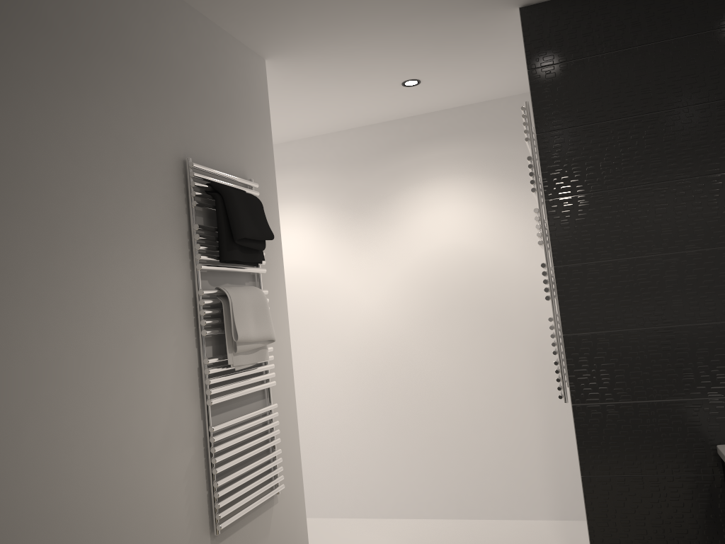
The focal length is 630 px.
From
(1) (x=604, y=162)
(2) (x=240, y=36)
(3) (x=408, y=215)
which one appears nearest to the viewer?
(1) (x=604, y=162)

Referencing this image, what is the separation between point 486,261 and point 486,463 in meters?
1.22

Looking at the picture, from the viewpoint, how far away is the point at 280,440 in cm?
254

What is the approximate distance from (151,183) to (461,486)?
9.03 feet

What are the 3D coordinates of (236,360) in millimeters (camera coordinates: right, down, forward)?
(-454, 391, 2254)

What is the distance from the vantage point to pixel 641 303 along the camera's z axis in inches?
97.0

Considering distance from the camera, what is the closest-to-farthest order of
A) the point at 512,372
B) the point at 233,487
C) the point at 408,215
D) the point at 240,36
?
1. the point at 233,487
2. the point at 240,36
3. the point at 512,372
4. the point at 408,215

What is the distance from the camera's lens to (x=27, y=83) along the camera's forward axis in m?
1.61

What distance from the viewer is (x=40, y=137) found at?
5.35 ft

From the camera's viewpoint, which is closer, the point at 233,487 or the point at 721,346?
the point at 233,487

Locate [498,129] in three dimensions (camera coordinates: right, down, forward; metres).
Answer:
(0.84, -0.75, 3.88)

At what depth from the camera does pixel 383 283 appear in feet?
13.3

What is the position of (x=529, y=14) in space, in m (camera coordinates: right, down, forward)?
(0.71, -1.01, 2.67)

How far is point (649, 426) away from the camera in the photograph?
243 centimetres

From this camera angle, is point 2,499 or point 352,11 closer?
point 2,499

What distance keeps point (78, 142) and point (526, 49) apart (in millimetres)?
1834

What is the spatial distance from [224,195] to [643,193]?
5.33 ft

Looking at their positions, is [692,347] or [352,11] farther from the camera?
[352,11]

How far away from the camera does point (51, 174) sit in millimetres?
1648

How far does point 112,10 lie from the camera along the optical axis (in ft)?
6.44

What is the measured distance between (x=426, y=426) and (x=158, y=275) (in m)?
2.40

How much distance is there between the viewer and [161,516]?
6.16 feet

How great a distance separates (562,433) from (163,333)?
2566 mm
